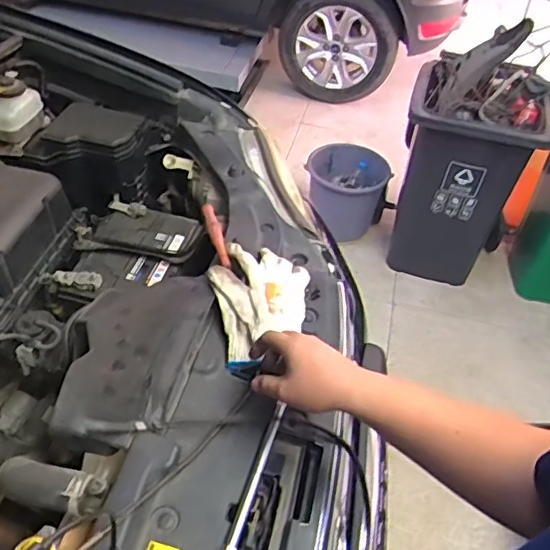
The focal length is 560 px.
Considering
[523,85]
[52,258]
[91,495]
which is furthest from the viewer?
[523,85]

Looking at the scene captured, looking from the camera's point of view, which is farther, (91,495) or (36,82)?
(36,82)

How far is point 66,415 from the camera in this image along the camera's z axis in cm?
64.7

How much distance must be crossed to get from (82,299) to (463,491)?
0.710m

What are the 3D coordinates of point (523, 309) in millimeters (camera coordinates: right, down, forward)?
(1203, 167, 2724)

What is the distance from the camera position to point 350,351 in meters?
1.104

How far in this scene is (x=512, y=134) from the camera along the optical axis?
7.298 feet

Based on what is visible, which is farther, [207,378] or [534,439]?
[207,378]

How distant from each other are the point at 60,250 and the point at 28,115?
26.7 cm

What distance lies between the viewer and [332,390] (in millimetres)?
571

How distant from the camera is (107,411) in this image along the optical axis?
0.658m

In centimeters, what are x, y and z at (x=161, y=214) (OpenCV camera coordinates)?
(-23.3, -12.4, 115.6)

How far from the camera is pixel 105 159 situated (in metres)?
1.126

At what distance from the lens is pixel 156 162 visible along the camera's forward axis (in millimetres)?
1242

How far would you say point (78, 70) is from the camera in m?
1.196

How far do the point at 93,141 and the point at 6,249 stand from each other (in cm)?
29.4

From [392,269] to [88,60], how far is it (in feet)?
6.342

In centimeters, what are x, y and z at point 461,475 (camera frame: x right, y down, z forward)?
(17.5, 18.8, 52.9)

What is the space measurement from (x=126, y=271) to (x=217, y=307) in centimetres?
32.1

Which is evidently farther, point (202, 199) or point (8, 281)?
point (202, 199)

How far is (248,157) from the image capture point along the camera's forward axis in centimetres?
111.1

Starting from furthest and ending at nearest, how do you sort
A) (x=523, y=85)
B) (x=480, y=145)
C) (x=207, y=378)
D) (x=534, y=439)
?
(x=523, y=85), (x=480, y=145), (x=207, y=378), (x=534, y=439)

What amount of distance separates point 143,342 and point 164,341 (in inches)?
1.11
